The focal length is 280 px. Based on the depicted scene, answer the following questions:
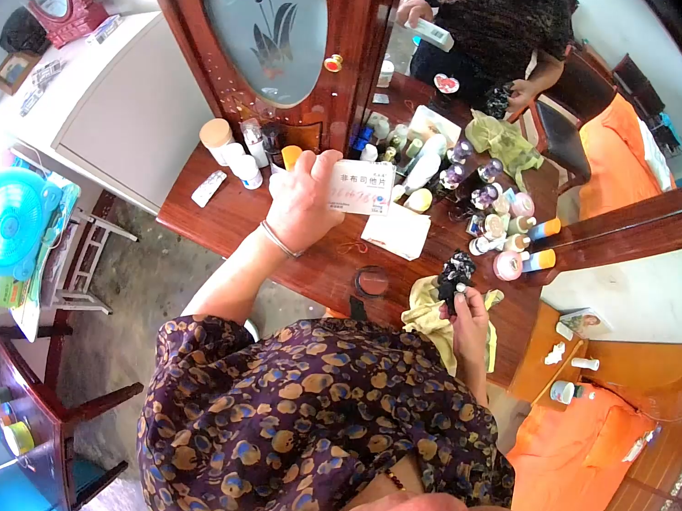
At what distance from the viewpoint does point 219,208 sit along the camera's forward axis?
65.6 centimetres

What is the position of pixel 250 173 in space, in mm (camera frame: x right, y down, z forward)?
(-204, -191, 607)

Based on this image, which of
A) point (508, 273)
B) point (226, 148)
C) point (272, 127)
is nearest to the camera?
point (272, 127)

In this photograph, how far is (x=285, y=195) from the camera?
0.333 meters

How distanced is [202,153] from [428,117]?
610 mm

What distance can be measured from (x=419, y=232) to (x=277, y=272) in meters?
0.338

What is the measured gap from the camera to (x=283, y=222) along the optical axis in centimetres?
32.6

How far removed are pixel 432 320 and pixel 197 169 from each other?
71.0cm

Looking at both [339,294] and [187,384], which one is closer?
[187,384]

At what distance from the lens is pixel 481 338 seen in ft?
1.356

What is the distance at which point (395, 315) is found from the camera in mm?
664

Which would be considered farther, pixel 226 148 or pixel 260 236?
pixel 226 148

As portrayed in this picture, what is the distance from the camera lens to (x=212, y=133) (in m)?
0.551

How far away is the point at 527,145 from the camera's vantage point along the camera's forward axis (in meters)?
0.741

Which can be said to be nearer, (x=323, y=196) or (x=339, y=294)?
(x=323, y=196)

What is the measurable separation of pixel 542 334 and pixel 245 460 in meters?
1.225

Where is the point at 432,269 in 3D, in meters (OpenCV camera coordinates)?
(0.229, 0.034, 0.678)

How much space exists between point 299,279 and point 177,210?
371mm

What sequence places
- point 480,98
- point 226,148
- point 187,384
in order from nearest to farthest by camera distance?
point 187,384, point 226,148, point 480,98

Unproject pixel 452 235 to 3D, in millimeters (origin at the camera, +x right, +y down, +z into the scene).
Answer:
(294, -56, 701)

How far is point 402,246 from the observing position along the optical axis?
0.630 meters

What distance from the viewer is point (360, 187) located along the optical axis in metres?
0.356

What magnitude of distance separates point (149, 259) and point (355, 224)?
129.4cm
